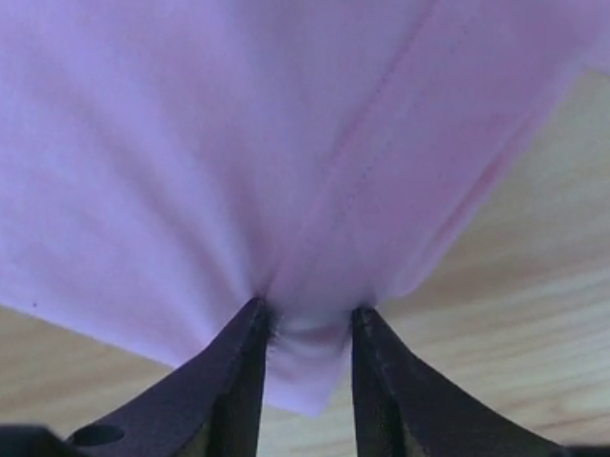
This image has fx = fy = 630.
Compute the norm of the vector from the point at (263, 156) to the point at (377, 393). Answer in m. approximately 0.054 m
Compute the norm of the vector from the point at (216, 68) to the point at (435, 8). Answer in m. approximately 0.041 m
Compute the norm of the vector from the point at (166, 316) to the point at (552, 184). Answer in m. approximately 0.093 m
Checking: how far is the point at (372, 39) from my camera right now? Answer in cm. approximately 11.4 cm
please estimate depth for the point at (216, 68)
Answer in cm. approximately 11.8 cm
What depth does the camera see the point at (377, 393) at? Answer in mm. approximately 96 mm
